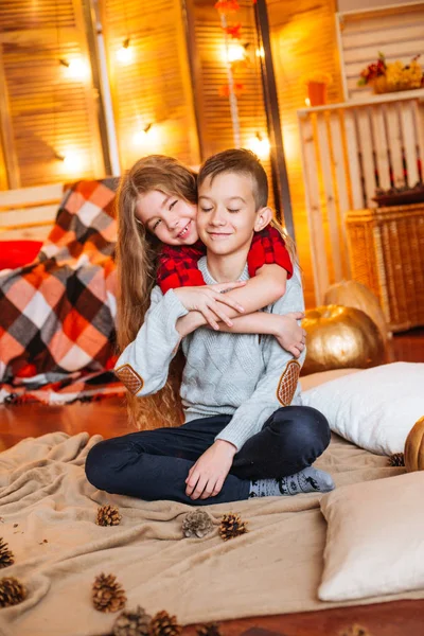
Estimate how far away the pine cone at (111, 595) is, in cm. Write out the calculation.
Endpoints: (108, 574), (108, 612)
Real size ≈ 5.4 cm
Size in the image = 612 − 574 = 38 px
Focal length ≈ 810 px
Distance = focal length × real size / size in the image = 810 × 5.4 / 38 = 115.1 cm
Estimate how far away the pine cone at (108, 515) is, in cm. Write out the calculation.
Endpoints: (96, 517), (121, 517)
Real size ≈ 4.6 cm
Size in the image = 121 − 96 = 25 px
Distance = focal length × real size / size in the image = 810 × 4.6 / 25 = 149.0 cm
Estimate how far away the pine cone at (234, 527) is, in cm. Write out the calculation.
Endpoints: (218, 528), (247, 528)
Real size ≈ 4.8 cm
Size in the image = 247 − 218 = 29 px
Distance = focal length × real size / size in the image = 810 × 4.8 / 29 = 134.1 cm
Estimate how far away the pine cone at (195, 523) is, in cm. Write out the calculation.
Endpoints: (182, 524), (213, 523)
Real size ≈ 5.3 cm
Size in the image = √((213 − 182)² + (524 − 523)²) = 31 px
Distance = focal length × real size / size in the image = 810 × 5.3 / 31 = 138.5 cm
